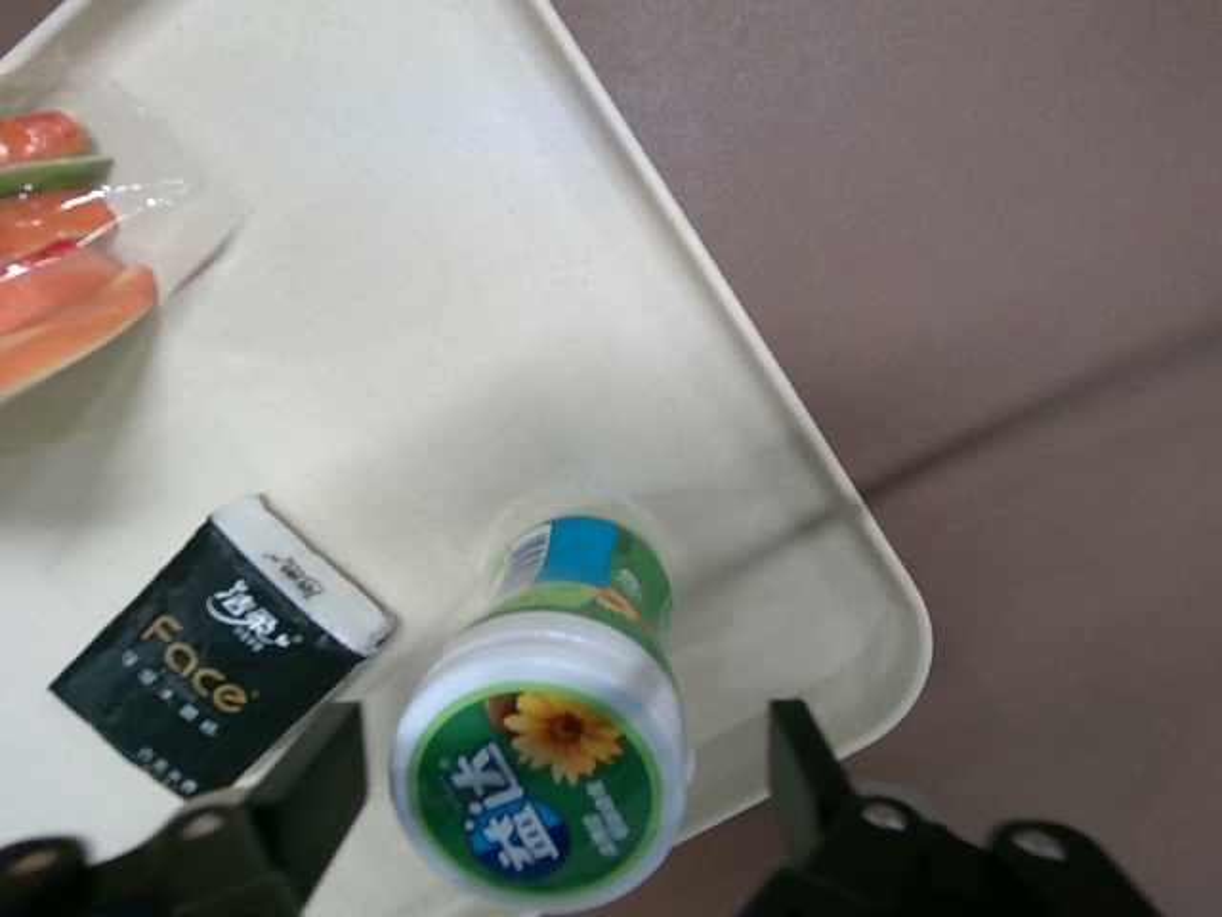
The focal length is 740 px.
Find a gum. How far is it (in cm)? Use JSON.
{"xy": [545, 755], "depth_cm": 13.1}
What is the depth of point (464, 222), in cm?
18.6
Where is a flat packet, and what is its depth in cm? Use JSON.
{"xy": [222, 640], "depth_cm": 18.9}
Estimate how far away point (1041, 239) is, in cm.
18.0
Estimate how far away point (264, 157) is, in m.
0.184
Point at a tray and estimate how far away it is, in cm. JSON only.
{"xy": [480, 287], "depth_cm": 18.9}
